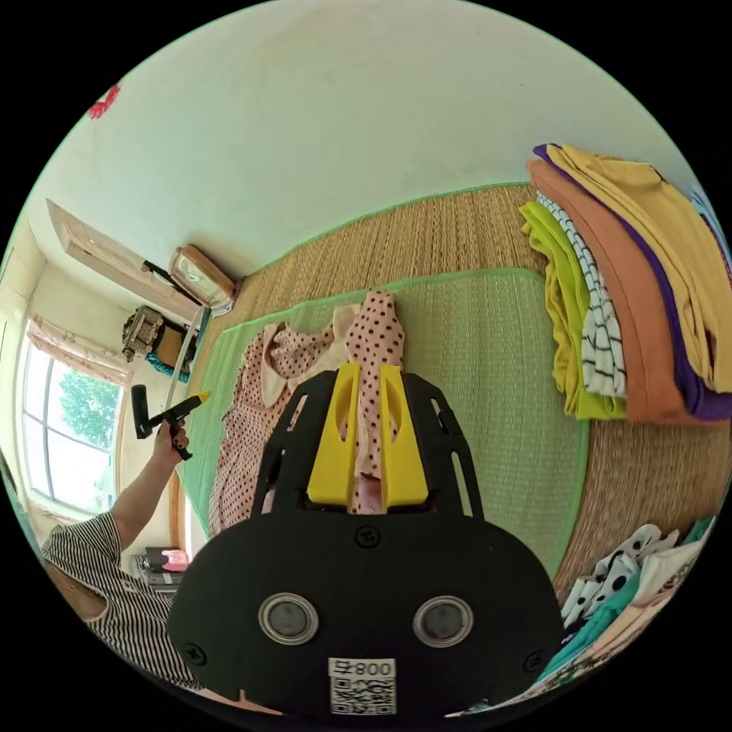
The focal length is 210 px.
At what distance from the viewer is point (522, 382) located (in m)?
0.17

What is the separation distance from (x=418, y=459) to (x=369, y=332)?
7.66 inches

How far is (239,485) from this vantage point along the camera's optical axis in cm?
33.4

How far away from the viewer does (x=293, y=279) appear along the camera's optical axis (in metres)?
0.45

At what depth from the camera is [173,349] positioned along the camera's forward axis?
1430 millimetres

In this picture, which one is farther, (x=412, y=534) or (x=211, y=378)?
(x=211, y=378)

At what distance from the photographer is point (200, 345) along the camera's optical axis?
0.80 metres

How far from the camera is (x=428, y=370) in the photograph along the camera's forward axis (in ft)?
0.73

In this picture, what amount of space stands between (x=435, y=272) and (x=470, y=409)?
0.18m

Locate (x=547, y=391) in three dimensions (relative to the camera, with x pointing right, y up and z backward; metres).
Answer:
(0.162, -0.018, -0.149)

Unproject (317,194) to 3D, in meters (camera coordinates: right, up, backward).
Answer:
(-0.097, 0.354, -0.339)

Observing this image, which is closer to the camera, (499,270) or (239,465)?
(499,270)

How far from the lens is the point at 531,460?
0.14 metres

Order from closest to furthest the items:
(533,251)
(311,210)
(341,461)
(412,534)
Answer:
(412,534) → (341,461) → (533,251) → (311,210)

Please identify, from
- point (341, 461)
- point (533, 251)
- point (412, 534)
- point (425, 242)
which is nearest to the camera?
point (412, 534)

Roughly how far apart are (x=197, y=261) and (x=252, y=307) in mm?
284

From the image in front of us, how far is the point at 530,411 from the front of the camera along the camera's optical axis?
0.15 m

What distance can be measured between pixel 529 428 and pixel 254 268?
2.597 ft

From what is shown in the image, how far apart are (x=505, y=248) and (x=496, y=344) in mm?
134

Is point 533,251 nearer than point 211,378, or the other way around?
point 533,251

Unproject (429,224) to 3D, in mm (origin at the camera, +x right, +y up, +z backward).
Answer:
(101, 230, -283)

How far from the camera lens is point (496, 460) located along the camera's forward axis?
6.25 inches

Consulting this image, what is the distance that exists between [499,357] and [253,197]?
555mm
